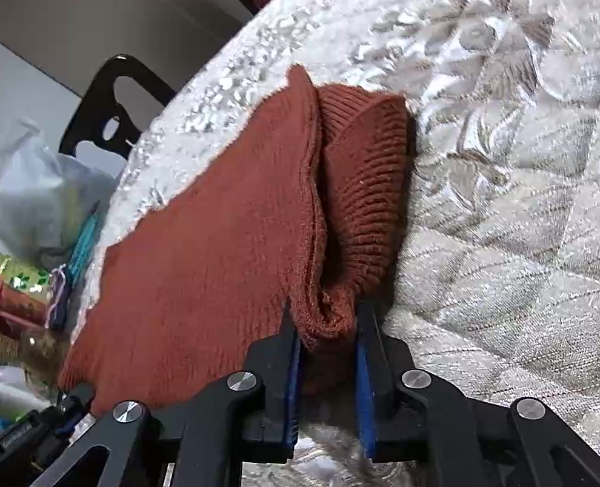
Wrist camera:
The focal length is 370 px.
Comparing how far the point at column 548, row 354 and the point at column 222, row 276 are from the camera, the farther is the point at column 222, row 276.
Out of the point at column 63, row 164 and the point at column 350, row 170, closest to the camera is the point at column 350, row 170.
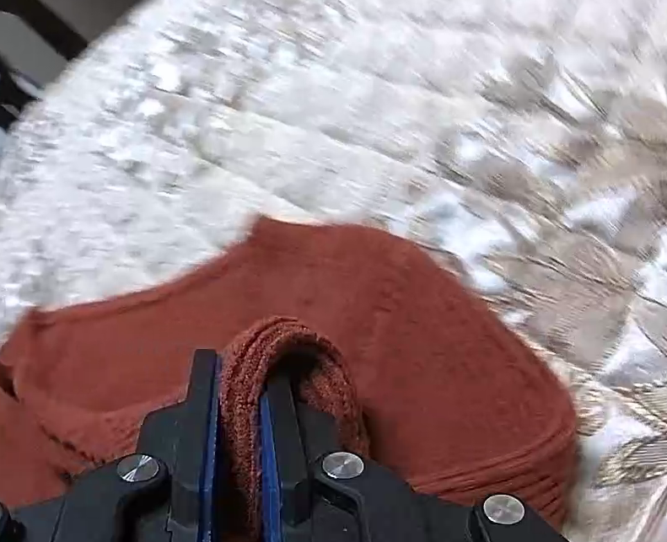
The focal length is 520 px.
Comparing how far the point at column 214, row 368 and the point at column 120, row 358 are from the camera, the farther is the point at column 120, row 358.
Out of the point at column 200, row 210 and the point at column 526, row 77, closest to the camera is the point at column 526, row 77.
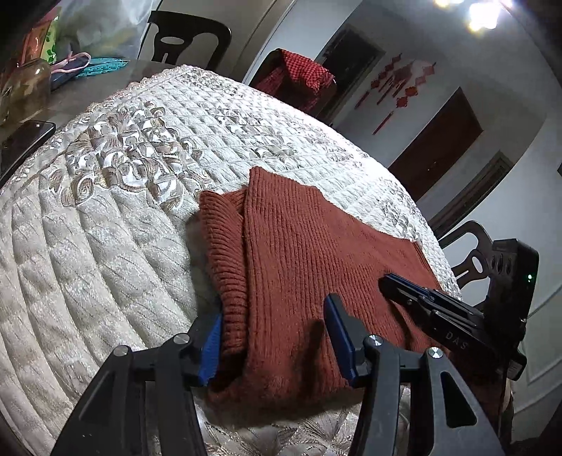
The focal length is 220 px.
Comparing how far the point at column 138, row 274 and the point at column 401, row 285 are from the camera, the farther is the point at column 401, row 285.
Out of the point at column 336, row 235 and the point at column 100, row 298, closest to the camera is the point at column 100, row 298.
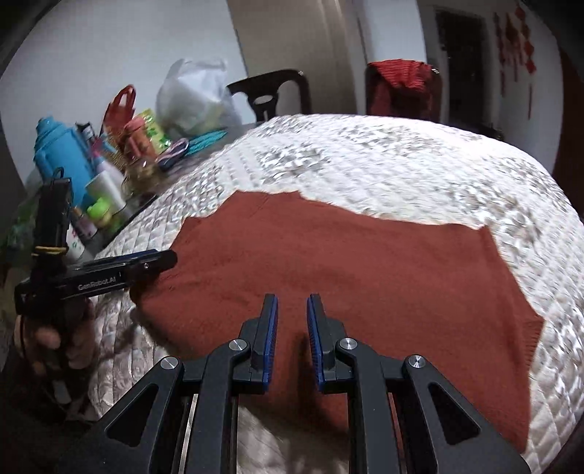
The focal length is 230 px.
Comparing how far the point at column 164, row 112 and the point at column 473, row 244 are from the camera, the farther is the point at column 164, row 112.
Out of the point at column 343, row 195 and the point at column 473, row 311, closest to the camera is the point at column 473, row 311.
